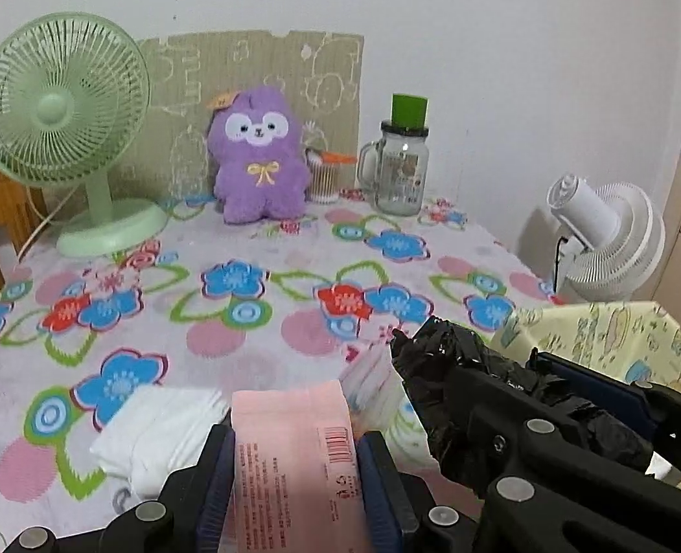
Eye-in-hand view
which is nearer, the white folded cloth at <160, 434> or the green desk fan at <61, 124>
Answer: The white folded cloth.
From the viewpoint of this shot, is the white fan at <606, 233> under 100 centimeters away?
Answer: Yep.
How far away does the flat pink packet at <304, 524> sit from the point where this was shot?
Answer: Approx. 9.2 centimeters.
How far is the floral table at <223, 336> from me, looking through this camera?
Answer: Approx. 33.8 centimeters.
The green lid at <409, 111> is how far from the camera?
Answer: Approx. 53.9 centimeters.
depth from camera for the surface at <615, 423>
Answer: Approx. 7.8 centimeters.
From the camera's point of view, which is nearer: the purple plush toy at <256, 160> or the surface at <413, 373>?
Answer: The surface at <413, 373>.
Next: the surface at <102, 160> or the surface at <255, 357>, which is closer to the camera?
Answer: The surface at <255, 357>.
